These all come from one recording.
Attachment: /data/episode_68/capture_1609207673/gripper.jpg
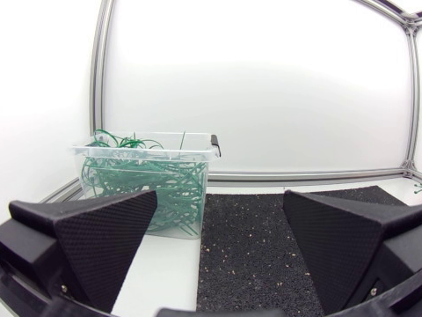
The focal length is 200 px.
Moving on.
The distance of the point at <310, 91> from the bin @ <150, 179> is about 563 mm.
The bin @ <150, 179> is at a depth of 314 mm.
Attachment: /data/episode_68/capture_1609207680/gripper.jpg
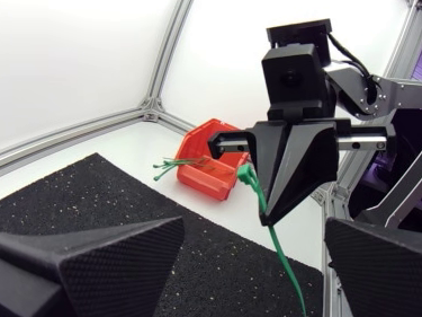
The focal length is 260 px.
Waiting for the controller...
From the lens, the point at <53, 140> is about 540 mm away.
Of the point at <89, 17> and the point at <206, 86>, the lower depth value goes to the point at <89, 17>.
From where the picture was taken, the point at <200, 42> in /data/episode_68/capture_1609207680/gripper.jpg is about 806 mm away.
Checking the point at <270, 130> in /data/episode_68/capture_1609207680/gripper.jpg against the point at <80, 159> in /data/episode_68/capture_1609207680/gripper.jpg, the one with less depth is the point at <270, 130> in /data/episode_68/capture_1609207680/gripper.jpg.
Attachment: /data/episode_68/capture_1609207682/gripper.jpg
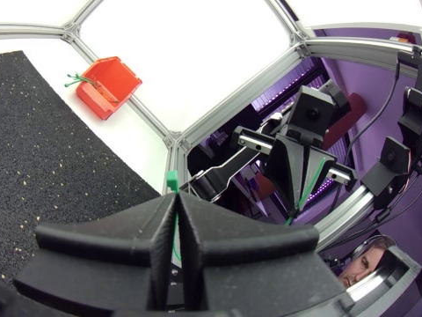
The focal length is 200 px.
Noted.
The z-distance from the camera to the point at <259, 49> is 740 mm.
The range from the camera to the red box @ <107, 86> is 620 mm.
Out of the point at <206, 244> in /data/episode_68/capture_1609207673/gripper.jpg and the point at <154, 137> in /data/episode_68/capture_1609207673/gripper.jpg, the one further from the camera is the point at <154, 137> in /data/episode_68/capture_1609207673/gripper.jpg.
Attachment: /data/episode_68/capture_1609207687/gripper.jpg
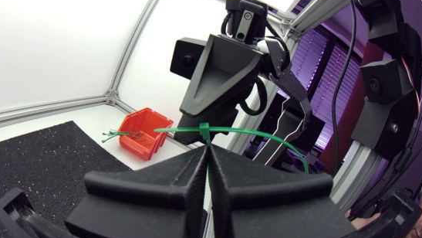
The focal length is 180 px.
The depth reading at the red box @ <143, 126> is 770 mm.
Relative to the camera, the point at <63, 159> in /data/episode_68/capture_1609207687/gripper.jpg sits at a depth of 355 mm.
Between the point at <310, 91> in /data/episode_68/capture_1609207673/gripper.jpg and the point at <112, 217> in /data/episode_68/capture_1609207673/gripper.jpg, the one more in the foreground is the point at <112, 217> in /data/episode_68/capture_1609207673/gripper.jpg.
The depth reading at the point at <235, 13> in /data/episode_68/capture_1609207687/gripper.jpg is 191 mm.
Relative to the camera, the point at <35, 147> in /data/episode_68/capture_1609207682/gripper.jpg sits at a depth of 247 mm.
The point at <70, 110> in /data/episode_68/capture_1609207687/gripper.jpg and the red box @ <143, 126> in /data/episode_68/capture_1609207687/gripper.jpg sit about 355 mm from each other.
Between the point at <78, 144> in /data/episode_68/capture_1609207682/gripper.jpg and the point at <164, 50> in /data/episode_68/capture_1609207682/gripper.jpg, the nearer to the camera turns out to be the point at <78, 144> in /data/episode_68/capture_1609207682/gripper.jpg.
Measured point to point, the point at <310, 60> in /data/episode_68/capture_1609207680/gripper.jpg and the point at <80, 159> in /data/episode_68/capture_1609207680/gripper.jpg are 569 mm apart.
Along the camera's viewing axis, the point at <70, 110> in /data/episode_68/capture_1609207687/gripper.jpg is 578 mm out.
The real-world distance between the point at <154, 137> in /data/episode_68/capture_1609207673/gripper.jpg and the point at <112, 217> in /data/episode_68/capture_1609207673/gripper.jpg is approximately 400 mm.
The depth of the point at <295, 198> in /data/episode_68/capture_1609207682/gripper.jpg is 150 mm.
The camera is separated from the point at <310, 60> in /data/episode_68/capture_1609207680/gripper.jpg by 174 mm.
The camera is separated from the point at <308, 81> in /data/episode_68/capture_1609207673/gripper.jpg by 567 mm.
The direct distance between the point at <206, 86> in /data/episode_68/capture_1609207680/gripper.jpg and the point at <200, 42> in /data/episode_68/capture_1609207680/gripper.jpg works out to 155 mm.
